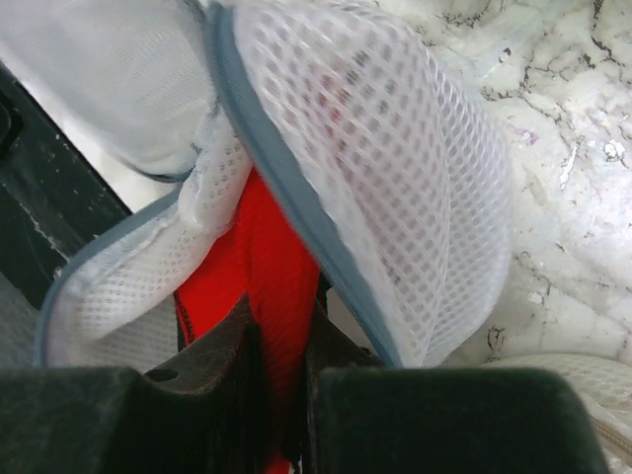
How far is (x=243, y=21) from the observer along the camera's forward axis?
0.078 meters

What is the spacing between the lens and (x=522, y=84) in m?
0.187

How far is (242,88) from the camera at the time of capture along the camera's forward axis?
7.5cm

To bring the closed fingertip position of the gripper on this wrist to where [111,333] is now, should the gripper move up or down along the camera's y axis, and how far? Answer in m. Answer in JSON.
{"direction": "down", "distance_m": 0.020}

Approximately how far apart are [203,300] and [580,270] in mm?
169

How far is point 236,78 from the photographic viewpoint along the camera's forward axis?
0.075 meters

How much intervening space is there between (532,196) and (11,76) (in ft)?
1.020

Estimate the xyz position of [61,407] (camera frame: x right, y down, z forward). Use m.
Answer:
(-0.019, 0.013, 0.031)

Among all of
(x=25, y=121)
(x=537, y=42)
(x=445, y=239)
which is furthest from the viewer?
(x=25, y=121)

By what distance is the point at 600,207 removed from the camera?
191mm

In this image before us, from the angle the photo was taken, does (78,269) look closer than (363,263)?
No

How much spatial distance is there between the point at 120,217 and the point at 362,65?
0.754ft

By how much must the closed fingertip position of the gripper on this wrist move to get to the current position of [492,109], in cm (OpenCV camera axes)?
(9.1, -7.6, 4.4)

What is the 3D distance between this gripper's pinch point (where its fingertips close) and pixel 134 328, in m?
0.075

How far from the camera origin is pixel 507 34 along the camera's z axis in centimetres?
18.3

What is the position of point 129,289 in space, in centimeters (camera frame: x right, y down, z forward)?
(-7.0, 2.0, 15.8)

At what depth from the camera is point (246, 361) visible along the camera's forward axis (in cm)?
8.0

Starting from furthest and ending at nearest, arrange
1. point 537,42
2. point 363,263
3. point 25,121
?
point 25,121 > point 537,42 > point 363,263

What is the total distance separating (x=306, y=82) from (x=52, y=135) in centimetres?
25.2

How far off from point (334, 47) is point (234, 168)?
1.78 inches

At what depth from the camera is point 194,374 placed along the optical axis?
72mm

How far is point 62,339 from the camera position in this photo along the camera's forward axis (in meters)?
0.157

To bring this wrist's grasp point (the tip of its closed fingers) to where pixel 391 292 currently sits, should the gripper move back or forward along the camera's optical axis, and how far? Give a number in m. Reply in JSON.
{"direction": "back", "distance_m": 0.061}

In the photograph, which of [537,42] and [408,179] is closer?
[408,179]

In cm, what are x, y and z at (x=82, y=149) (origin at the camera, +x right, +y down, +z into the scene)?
(-14.7, -5.5, 26.2)

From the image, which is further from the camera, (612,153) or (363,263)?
(612,153)
